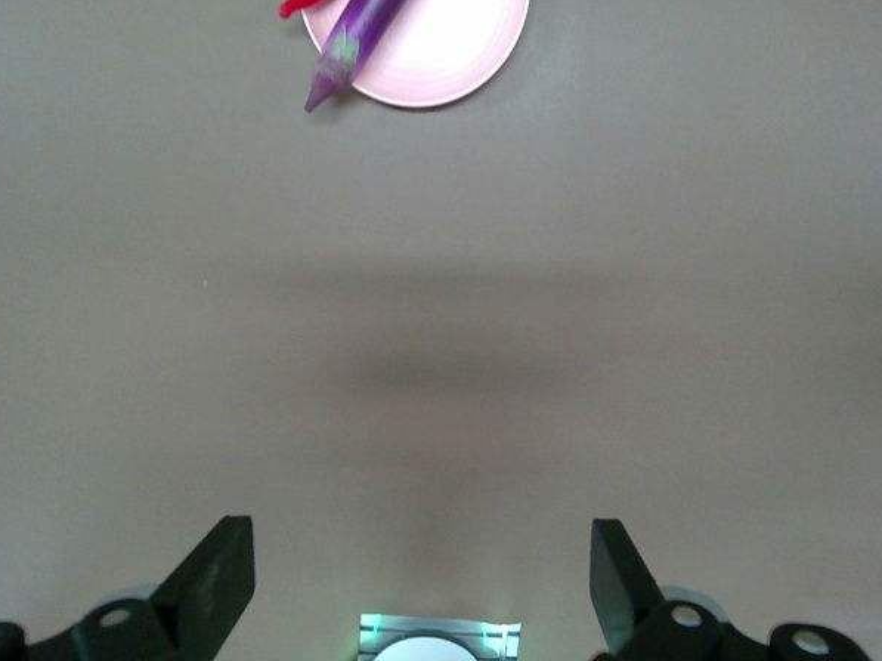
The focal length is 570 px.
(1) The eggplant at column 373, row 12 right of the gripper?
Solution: no
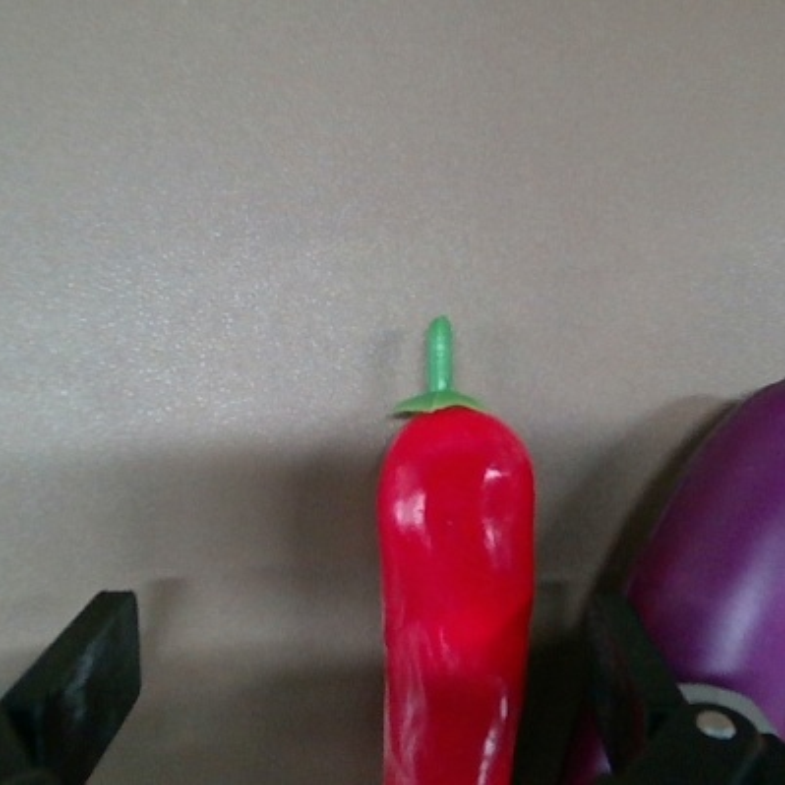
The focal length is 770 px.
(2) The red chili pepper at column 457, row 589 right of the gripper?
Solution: yes
